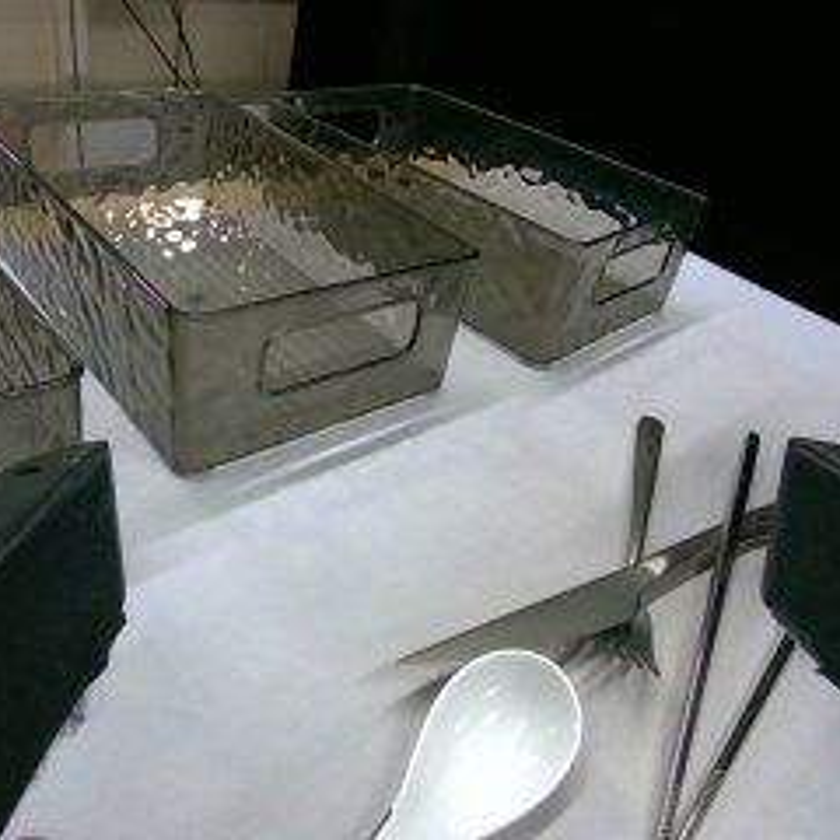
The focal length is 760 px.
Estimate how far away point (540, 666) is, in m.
0.256
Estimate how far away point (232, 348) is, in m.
0.284
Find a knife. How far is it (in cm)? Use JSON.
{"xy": [554, 614], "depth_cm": 28.3}
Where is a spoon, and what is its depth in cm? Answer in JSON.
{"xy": [491, 743], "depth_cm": 23.8}
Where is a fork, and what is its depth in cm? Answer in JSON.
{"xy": [645, 488], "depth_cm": 35.1}
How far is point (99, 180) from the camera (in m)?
0.480
